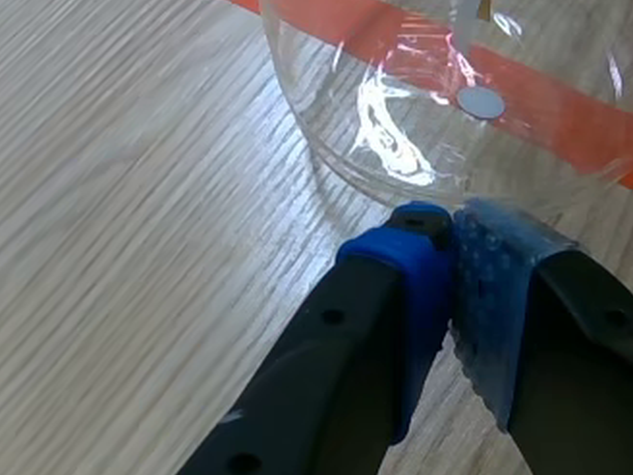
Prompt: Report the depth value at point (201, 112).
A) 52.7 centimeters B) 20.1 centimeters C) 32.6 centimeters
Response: B

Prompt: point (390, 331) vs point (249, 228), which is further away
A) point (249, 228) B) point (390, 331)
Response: A

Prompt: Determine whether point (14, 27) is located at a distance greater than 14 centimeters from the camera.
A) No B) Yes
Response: B

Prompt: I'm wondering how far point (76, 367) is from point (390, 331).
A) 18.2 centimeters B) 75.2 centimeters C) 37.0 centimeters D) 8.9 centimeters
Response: D

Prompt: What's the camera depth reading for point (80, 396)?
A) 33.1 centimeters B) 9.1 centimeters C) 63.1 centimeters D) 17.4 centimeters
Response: D

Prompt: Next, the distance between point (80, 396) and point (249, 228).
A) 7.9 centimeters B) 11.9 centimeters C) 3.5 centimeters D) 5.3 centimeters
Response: D

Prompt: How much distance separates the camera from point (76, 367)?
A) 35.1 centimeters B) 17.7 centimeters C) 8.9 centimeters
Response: B

